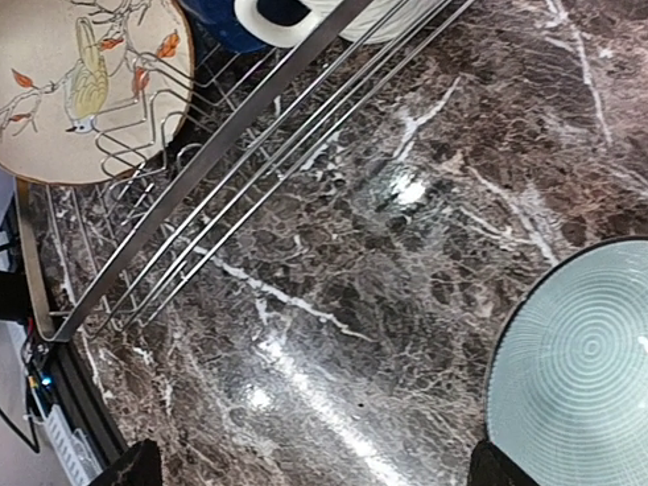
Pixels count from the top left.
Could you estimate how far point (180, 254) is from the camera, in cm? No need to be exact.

37 cm from the camera.

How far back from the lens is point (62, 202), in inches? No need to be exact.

I'd say 20 in.

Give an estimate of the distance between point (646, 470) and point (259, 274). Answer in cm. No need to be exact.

Straight line: 27 cm.

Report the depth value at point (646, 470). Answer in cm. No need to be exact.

Roughly 14 cm from the viewpoint.

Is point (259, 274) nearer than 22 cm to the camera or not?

Nope.

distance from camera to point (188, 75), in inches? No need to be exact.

It's 14 in away.

